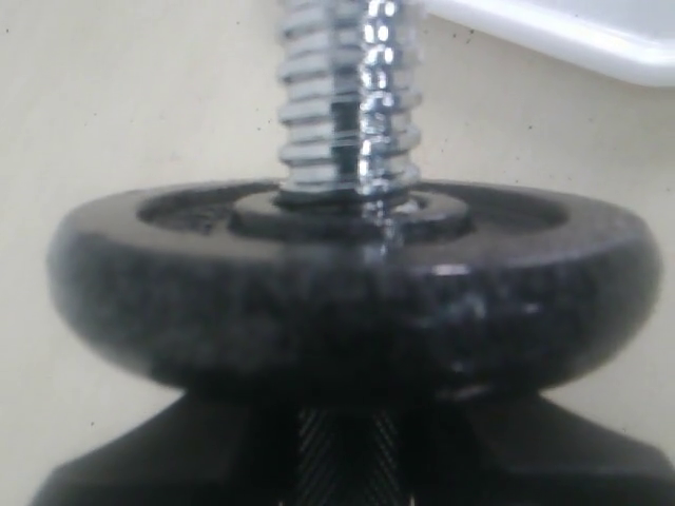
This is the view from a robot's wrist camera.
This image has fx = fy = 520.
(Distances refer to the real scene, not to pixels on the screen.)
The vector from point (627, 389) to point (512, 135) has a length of 9.2 cm.
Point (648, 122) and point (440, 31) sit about 8.5 cm from each other.
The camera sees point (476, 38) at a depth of 20.5 cm.
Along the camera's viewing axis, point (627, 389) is 15.7 cm out.
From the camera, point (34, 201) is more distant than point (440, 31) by 8.4 cm.
